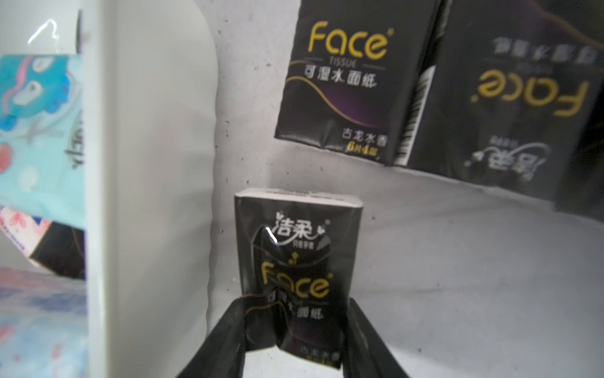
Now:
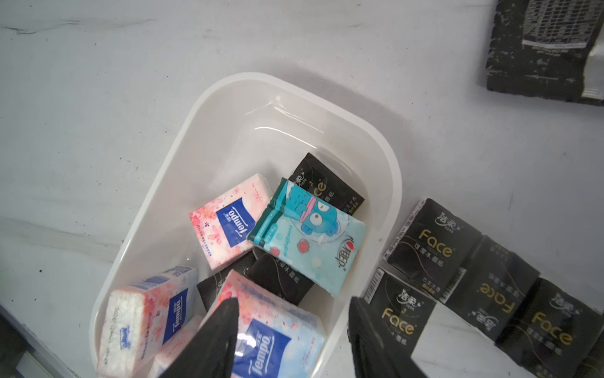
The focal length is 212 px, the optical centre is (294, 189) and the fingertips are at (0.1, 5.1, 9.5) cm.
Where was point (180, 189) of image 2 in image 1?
out of view
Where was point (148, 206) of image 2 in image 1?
out of view
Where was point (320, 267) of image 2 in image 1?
[36, 186]
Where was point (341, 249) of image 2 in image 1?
[77, 128]
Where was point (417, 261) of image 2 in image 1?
[321, 102]
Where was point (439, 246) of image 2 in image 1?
[354, 44]
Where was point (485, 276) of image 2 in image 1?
[486, 54]
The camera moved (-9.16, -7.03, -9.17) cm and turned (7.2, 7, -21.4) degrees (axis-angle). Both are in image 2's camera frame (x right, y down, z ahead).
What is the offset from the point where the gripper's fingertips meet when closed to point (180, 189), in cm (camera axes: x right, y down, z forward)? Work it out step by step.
Match in image 1: out of view, so can't triangulate
Depth by eye ≈ 17.8 cm
Right of the camera = (x − centre x) × depth ÷ focal length = (180 − 294) × 17.8 ÷ 212 = -9.6 cm
Down from the camera = (y − centre y) × depth ÷ focal length = (189 − 189) × 17.8 ÷ 212 = 0.0 cm
From the fingertips = (right, down, depth) − fingertips = (-9.6, 0.0, 17.8) − (0.1, 5.1, 9.5) = (-9.7, -5.1, 8.3) cm
Is that point where the fingertips would close? no
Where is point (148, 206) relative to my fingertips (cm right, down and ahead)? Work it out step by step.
Match in image 1: out of view, so can't triangulate
Depth by eye ≈ 15.6 cm
Right of the camera = (x − centre x) × depth ÷ focal length = (148 − 294) × 15.6 ÷ 212 = -10.7 cm
Down from the camera = (y − centre y) × depth ÷ focal length = (206 − 189) × 15.6 ÷ 212 = 1.3 cm
From the fingertips = (right, down, depth) − fingertips = (-10.7, 1.3, 15.6) − (0.1, 5.1, 9.5) = (-10.8, -3.8, 6.1) cm
Is that point where the fingertips would close? no
